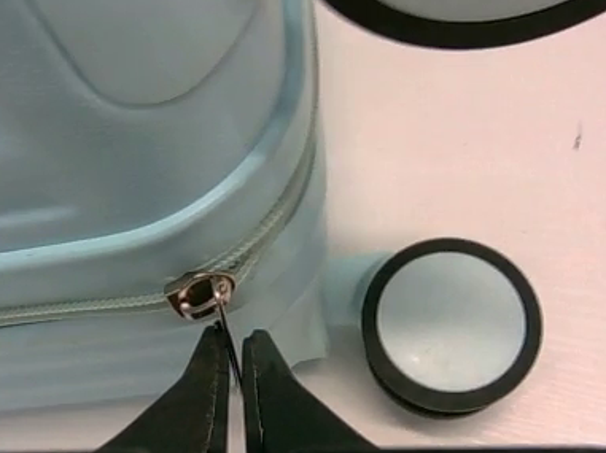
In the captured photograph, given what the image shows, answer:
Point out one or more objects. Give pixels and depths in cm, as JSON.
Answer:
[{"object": "silver zipper slider", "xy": [199, 294], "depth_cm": 12.8}]

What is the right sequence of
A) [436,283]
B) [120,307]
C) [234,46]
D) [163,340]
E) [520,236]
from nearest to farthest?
[234,46], [120,307], [163,340], [436,283], [520,236]

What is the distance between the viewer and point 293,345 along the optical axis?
0.674 feet

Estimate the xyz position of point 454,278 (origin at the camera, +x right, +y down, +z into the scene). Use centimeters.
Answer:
(4.7, 1.7, 20.1)

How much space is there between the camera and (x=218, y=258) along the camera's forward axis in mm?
125

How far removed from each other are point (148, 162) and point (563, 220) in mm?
206

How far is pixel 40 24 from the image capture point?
3.11 inches

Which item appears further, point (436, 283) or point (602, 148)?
point (602, 148)

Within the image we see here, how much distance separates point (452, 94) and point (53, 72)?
244 millimetres

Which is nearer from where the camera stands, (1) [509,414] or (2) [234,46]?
(2) [234,46]

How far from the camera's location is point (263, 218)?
13.0 centimetres

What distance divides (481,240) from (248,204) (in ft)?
0.534

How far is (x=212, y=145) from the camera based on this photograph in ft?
0.355

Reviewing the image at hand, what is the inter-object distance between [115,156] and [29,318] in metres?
0.062

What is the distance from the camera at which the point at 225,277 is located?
130mm

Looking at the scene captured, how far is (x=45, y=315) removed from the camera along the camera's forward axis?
13.6 centimetres

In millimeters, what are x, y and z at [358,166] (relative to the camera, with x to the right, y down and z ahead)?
(25, -27, 289)

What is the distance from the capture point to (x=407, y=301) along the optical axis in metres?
0.199
